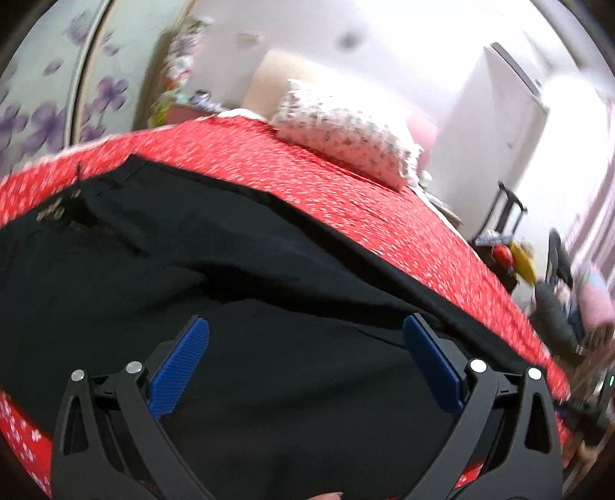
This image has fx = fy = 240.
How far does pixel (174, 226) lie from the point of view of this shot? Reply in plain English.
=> The depth is 9.6 in.
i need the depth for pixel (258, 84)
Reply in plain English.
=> Looks like 54.7 in.
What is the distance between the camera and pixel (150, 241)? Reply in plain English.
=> It's roughly 8.2 in from the lens.
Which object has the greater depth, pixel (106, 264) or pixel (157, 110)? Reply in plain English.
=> Pixel (157, 110).
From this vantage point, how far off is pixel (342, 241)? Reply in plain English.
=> Depth: 14.6 in.
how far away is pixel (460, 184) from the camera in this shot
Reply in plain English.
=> That's 69.5 in.
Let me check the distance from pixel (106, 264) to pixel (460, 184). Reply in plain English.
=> Close to 92.3 in.
